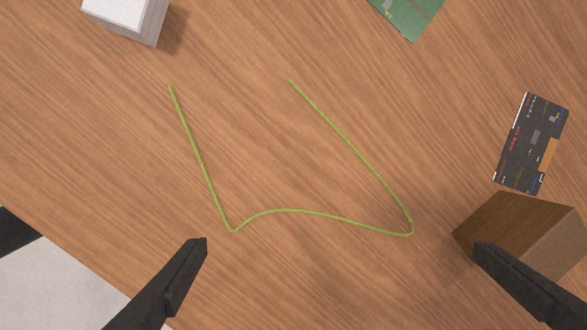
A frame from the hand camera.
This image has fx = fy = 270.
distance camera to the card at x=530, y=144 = 10 inches
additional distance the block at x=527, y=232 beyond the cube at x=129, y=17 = 2 inches
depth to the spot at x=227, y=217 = 8 inches
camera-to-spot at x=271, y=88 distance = 8 inches
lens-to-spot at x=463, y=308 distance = 10 inches
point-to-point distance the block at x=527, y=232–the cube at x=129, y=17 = 12 inches
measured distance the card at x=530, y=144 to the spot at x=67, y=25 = 15 inches
